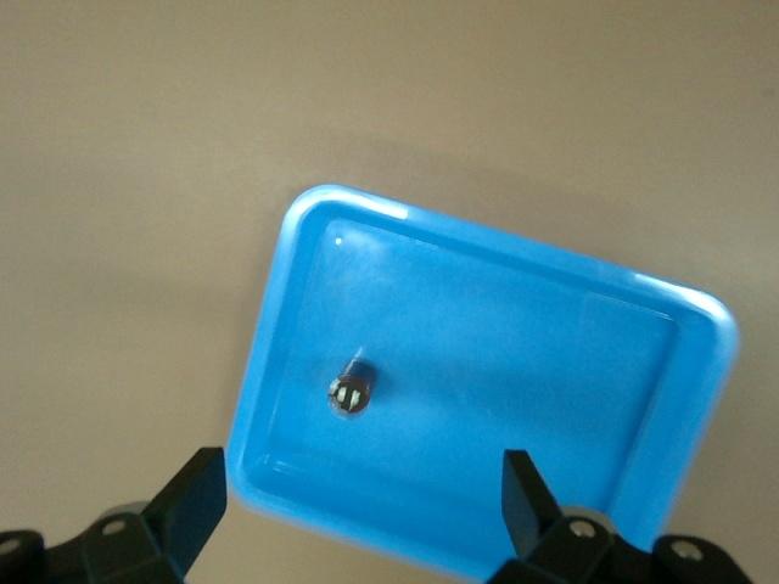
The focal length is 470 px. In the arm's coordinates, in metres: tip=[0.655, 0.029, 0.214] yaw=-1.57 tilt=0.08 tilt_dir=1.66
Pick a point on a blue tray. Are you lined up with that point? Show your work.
Blue tray: at (502, 340)
Spot straight below the gripper: (402, 349)
Gap right in the image ≈ 0.078 m
Gap up in the image ≈ 0.008 m
Image right, in the arm's axes = (cos(yaw), sin(yaw)) = (cos(-1.57), sin(-1.57)) = (0.001, -1.000)
Image up, in the arm's axes = (-sin(yaw), cos(yaw)) = (1.000, 0.001)
Move = gap right × image right + gap up × image up = 0.078 × (0.001, -1.000) + 0.008 × (1.000, 0.001) = (0.008, -0.078) m
Target = tip + move = (0.655, 0.029) + (0.008, -0.078) = (0.663, -0.049) m
Length of the move = √(0.008² + (-0.078)²) = 0.078 m
Lined up (within 0.02 m)? 0.078 ≥ 0.02, so no
